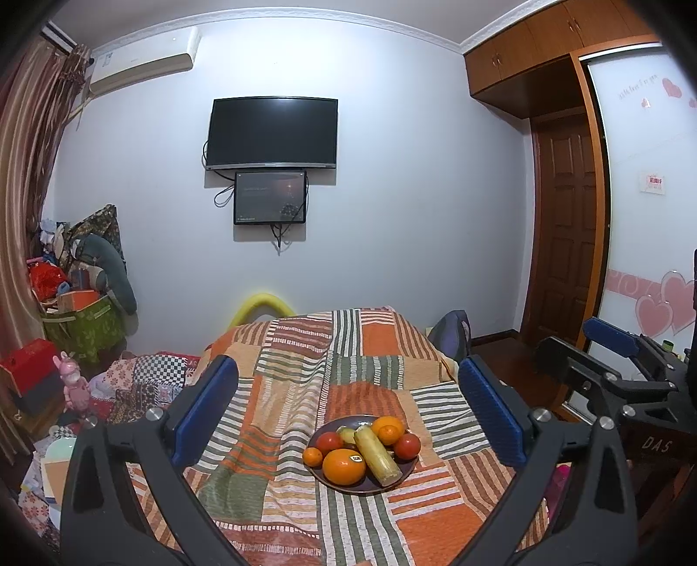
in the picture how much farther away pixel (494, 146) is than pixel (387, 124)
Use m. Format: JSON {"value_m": 0.23}
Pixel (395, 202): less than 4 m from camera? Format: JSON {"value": true}
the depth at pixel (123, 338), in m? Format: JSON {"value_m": 1.24}
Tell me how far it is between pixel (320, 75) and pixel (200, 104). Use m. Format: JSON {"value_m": 0.75}
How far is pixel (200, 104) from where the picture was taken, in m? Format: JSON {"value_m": 1.14}
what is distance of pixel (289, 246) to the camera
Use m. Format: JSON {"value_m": 1.47}
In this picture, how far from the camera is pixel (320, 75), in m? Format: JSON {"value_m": 1.28}
